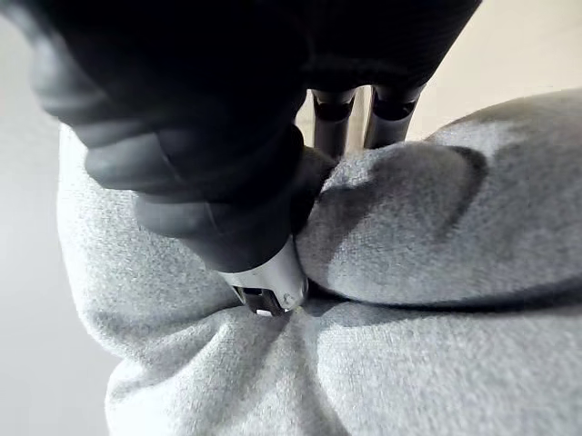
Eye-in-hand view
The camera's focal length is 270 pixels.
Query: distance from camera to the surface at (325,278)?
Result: It's 82 millimeters away.
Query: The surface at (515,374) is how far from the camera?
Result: I'd estimate 60 millimeters.
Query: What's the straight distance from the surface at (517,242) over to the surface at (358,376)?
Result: It comes to 52 millimeters.
